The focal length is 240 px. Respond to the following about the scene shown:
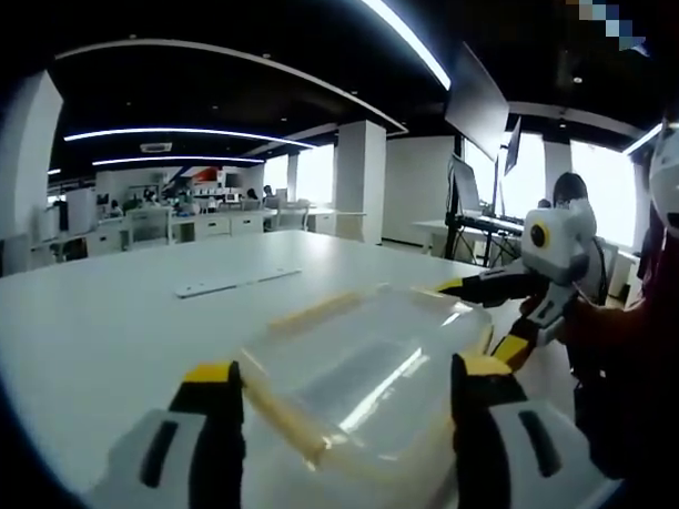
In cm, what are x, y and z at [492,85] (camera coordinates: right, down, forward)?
(67.7, -75.4, 66.4)

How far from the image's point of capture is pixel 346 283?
50.5 centimetres

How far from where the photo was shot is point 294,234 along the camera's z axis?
3.693 feet

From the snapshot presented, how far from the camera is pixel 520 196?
330.8 cm

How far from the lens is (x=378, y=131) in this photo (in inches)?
171.60

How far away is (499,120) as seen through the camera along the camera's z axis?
818mm

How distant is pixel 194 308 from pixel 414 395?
0.35 m

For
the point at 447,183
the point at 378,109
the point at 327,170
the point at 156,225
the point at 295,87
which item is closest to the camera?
the point at 156,225

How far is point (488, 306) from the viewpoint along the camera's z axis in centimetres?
23.4

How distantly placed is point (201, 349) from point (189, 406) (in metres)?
0.23

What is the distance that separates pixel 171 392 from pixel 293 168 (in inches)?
258.87

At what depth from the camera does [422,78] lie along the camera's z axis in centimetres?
256.6

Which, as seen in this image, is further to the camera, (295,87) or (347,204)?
(347,204)

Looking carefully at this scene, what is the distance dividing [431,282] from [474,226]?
391 millimetres

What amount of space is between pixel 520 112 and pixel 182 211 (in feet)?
18.24

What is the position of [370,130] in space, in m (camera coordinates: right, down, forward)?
(0.600, -2.479, 4.168)

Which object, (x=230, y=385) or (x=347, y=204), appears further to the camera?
(x=347, y=204)

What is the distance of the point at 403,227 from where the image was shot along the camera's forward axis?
495.3 centimetres

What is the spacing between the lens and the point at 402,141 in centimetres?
467.6

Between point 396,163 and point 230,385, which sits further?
point 396,163

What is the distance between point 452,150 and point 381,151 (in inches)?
59.54

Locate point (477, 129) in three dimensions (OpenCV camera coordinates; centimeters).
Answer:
(56.8, -51.8, 73.7)

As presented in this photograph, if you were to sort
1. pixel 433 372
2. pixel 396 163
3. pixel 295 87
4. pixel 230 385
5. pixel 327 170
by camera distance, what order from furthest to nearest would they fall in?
pixel 327 170 > pixel 396 163 > pixel 295 87 > pixel 433 372 > pixel 230 385
